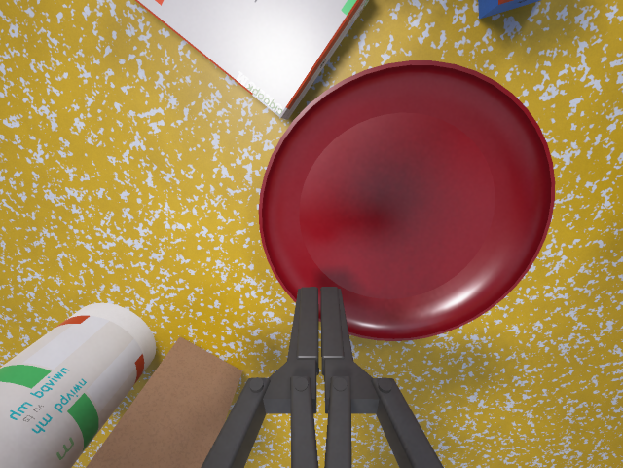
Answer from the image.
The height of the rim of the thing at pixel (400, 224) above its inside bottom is 0.016 m.
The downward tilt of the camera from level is 70°.
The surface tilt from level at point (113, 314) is 90°.
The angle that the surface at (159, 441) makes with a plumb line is 0°.
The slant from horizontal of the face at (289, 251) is 26°.
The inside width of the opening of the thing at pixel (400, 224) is 0.152 m.
